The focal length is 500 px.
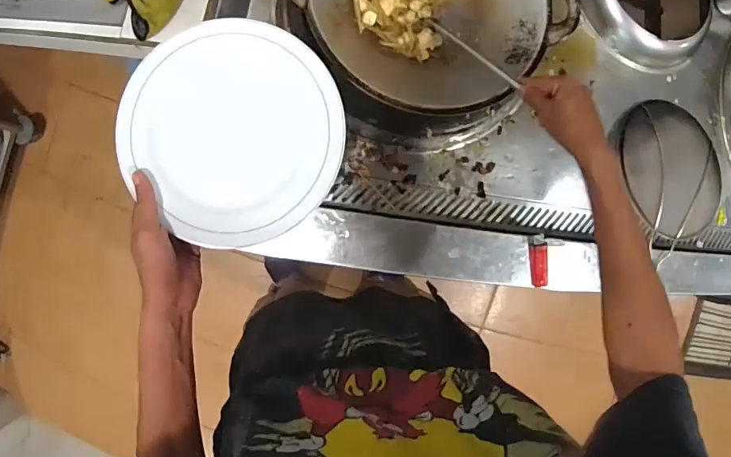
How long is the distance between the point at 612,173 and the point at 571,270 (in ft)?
0.982

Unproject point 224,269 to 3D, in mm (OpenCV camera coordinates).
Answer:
(-435, 135, 1490)

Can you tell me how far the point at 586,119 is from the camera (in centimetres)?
46.1

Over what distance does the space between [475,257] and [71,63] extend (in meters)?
1.263

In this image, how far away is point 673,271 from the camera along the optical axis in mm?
697

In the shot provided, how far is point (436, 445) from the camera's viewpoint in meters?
0.336

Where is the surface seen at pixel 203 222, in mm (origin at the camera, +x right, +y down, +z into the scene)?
(-159, -3, 467)

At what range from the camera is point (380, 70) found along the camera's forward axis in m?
0.616

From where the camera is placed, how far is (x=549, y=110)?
1.625 feet

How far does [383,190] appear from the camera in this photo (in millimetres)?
691

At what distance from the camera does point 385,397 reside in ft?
1.349

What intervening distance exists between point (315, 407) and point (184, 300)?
0.155 metres

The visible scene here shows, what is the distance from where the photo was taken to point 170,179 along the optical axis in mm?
458

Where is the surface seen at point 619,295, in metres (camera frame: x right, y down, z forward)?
(0.225, 0.068, 0.399)

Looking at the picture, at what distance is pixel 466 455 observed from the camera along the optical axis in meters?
0.318
